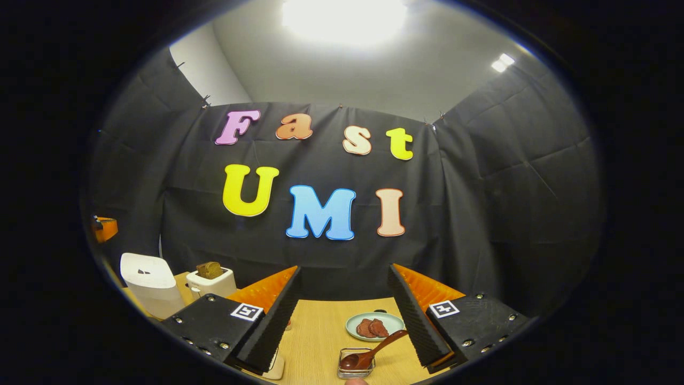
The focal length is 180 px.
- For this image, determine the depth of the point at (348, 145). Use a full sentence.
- Seen from the camera, the point at (348, 145) lies at a depth of 1129 mm.
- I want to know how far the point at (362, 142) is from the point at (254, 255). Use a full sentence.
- distance from the point at (362, 142) to the point at (254, 255) is roughly 1075 mm
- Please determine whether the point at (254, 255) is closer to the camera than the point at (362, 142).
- Yep
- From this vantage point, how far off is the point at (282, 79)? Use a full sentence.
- The camera depth at the point at (282, 79) is 2133 mm.
